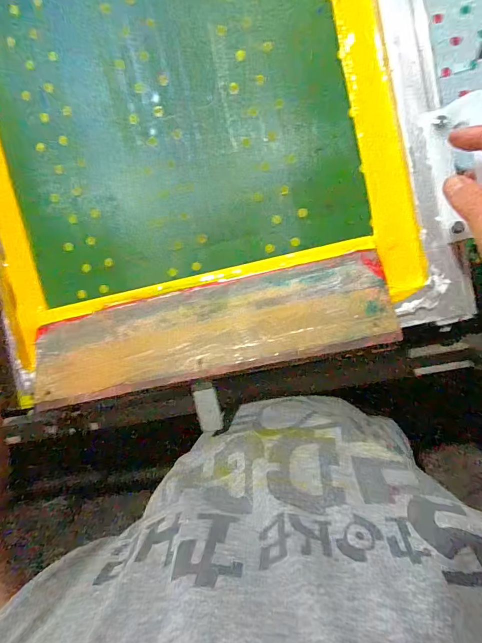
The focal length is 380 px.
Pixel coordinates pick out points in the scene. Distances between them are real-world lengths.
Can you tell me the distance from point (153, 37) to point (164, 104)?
0.07 m

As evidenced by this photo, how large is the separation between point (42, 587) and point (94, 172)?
0.40 meters

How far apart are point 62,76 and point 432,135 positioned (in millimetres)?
395

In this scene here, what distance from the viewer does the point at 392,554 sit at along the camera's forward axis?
0.24m

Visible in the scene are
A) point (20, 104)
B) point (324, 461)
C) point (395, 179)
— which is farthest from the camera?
point (20, 104)

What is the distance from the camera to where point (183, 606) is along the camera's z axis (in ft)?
0.75

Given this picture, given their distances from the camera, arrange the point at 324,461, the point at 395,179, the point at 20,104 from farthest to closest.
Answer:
the point at 20,104 → the point at 395,179 → the point at 324,461

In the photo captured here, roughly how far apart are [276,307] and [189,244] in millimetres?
126

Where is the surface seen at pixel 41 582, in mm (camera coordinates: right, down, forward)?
(-147, 193, 279)

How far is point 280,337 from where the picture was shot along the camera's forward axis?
37.9 centimetres

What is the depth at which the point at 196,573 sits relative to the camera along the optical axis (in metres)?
0.25

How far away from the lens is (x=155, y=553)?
27.4 cm

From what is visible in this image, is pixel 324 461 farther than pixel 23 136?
No

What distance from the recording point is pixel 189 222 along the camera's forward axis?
0.42m

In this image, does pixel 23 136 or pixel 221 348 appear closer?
pixel 221 348

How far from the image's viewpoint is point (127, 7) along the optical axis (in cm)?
39.7

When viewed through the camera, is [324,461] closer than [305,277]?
Yes

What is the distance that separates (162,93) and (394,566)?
1.537 feet

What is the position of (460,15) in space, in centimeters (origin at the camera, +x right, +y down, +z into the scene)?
(23.8, -33.2, 41.0)

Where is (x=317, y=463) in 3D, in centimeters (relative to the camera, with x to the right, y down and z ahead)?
(6.8, 12.6, 33.7)

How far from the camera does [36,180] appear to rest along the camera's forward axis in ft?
1.41

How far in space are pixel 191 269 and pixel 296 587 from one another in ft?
1.02

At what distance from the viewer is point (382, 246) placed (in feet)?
1.30
